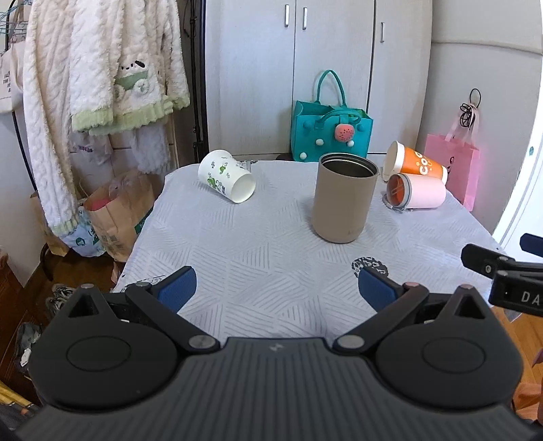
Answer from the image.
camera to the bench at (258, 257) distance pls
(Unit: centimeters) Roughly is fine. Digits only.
31
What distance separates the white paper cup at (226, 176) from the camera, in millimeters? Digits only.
383
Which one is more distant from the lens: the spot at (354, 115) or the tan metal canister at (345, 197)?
spot at (354, 115)
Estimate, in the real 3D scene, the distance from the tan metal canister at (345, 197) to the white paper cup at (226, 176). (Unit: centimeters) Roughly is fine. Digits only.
19
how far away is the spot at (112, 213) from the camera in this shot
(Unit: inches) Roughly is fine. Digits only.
33
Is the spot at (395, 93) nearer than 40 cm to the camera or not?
no
